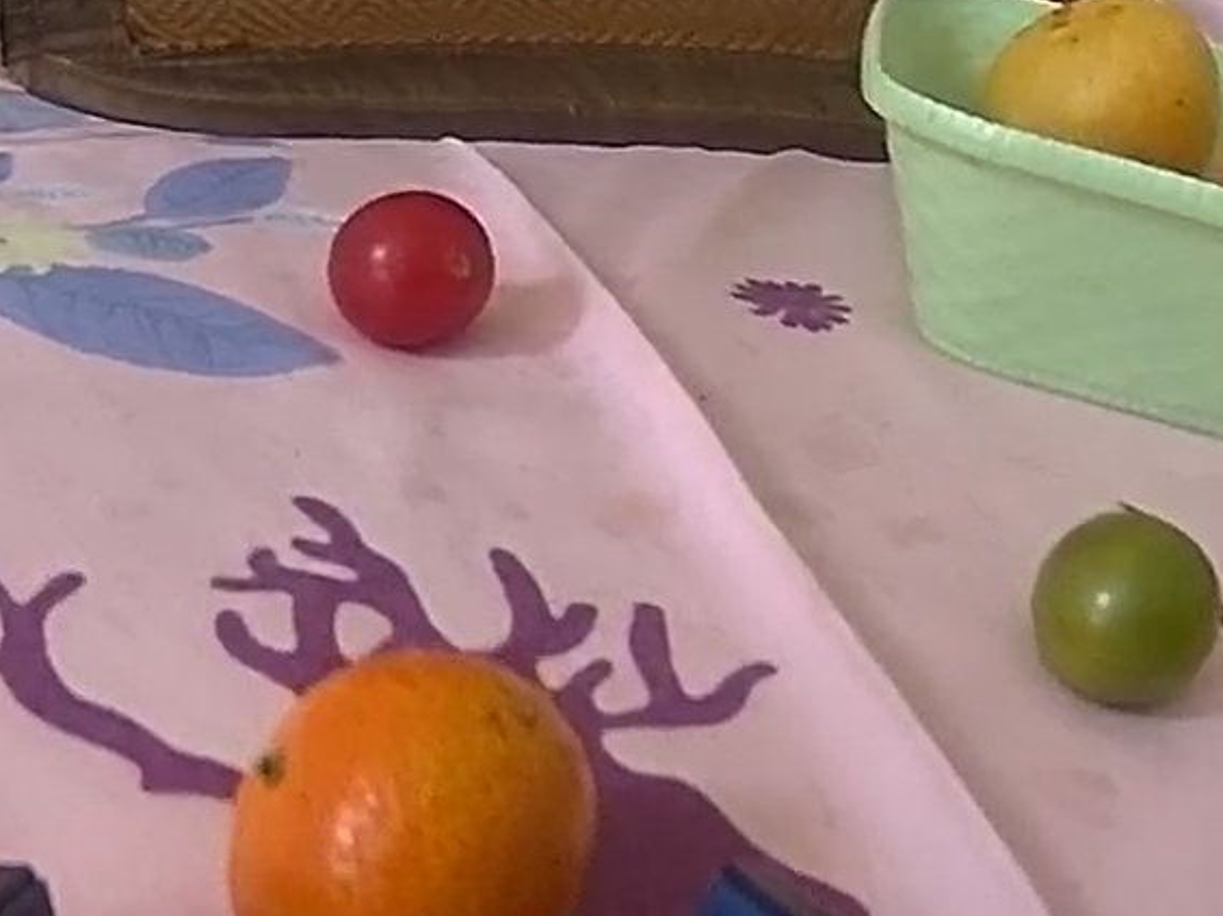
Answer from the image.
Estimate the camera's range to the light green basket. No need to be exact. Reply in plain English.
The range from the camera to the light green basket is 286 millimetres.
10 millimetres wide hole, the red tomato at pixel column 416, row 260 pass or not
no
Nearer to camera: the red tomato at pixel column 416, row 260, or the yellow fruit at pixel column 1113, row 74? Reply in plain English.
Of the yellow fruit at pixel column 1113, row 74 and the red tomato at pixel column 416, row 260, the one nearer the lens is the red tomato.
